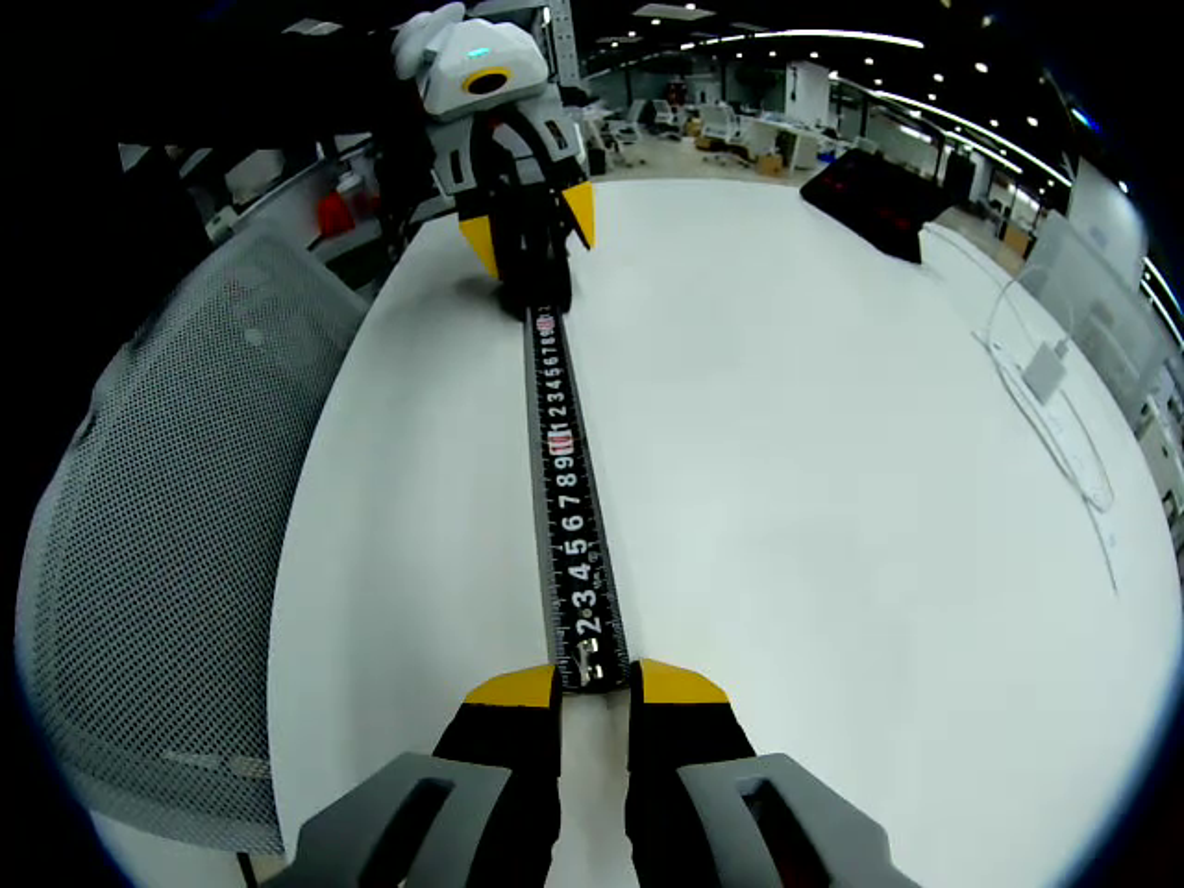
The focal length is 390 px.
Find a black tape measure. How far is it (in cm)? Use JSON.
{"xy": [589, 652], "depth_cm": 11.8}
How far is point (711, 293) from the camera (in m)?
0.243
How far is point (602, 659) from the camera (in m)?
0.116
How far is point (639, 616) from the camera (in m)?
0.134
